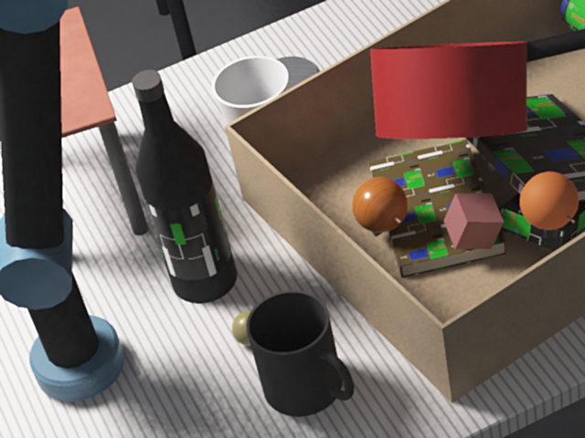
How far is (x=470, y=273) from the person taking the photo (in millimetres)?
1700

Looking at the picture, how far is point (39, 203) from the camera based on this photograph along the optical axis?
4.851 feet

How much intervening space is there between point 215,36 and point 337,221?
140.4cm

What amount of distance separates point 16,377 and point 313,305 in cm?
35.5

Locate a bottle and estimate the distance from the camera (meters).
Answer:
[181,200], 1.619 meters

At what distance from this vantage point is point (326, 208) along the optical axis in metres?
1.804

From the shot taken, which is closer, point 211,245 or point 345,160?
point 211,245

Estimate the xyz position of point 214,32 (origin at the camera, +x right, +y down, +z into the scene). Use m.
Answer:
(-0.159, -0.379, 3.136)

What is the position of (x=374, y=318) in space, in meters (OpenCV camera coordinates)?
(0.088, 0.106, 1.655)

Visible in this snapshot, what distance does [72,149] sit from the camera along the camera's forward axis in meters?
1.952

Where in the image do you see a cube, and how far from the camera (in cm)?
(473, 221), 165.7 cm

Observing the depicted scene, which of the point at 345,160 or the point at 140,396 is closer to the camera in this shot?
the point at 140,396

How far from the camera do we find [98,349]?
166.4cm

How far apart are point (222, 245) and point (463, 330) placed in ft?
1.023

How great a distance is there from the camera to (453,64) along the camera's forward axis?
1.603 metres

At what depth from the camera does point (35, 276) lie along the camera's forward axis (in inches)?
60.24

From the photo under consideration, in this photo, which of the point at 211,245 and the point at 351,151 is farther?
the point at 351,151

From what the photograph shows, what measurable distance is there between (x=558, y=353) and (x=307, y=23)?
653mm

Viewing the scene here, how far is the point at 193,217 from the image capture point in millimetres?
1640
